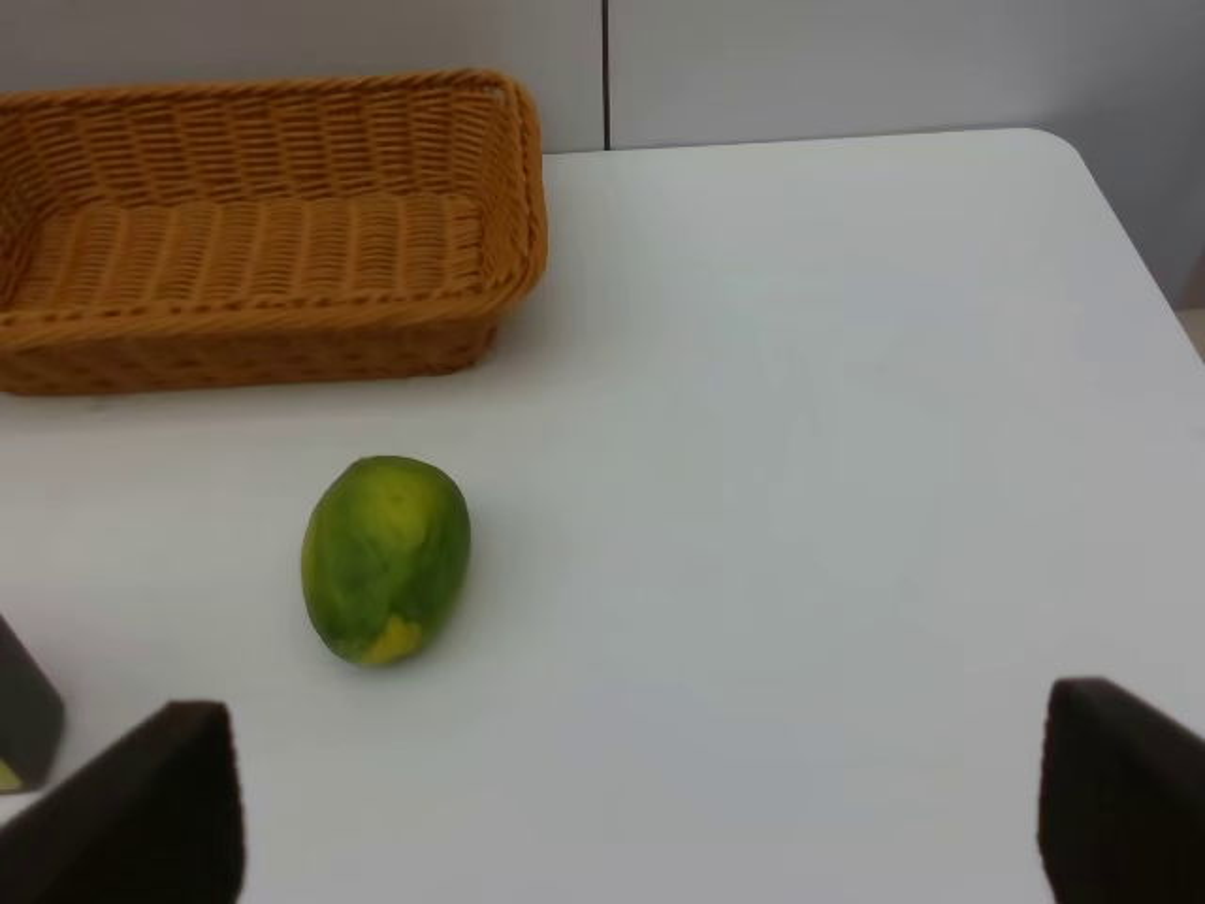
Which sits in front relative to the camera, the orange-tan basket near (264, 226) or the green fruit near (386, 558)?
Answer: the green fruit
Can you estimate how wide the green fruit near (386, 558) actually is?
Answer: 6.1 cm
